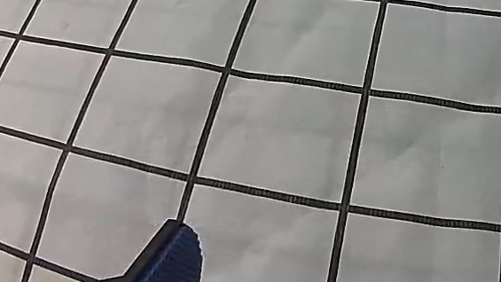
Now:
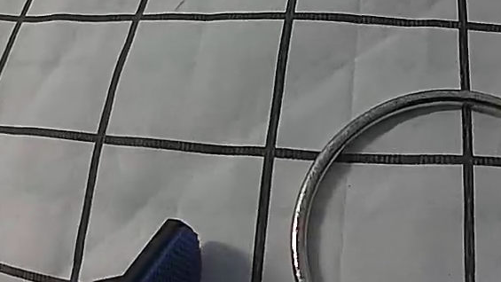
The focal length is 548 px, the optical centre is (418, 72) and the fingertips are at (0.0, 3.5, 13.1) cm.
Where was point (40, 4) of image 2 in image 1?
out of view
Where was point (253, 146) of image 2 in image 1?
[499, 107]
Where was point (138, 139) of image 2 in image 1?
[402, 94]
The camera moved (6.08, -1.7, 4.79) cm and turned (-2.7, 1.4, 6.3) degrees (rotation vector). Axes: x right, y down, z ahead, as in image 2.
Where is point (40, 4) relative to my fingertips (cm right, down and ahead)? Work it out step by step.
Same point in image 1: out of view, so can't triangulate
Estimated depth ≈ 14.2 cm
Right of the camera ≈ -12.0 cm
Down from the camera ≈ -2.2 cm
From the fingertips = (right, down, depth) − fingertips = (-12.0, -2.2, 14.2) − (0.0, 3.5, 13.1) = (-12.0, -5.7, 1.1) cm
Would closing now pinch that exact spot? no
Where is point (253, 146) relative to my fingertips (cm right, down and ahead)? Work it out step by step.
Same point in image 1: (499, 107)
Lens distortion: small
Without the rotation = (499, 107) rotated by (2.7, -1.4, -6.3) degrees = (487, 73)
Shift in x = 487 − 253 = 234 px
Pixels from centre = 487 − 418 = 69 px
Depth = (focal length × move right − pixels from centre × move ahead) / shift = (548 × 6.08 − 69 × 4.79) / 234 = (3331.84 − 330.51) / 234 = 3001.33 / 234 = 12.8 cm
Right of the camera ≈ -4.0 cm
Down from the camera ≈ 1.8 cm
From the fingertips = (right, down, depth) − fingertips = (-4.0, 1.8, 12.8) − (0.0, 3.5, 13.1) = (-4.0, -1.7, -0.3) cm
Would closing now pinch that exact spot? maybe
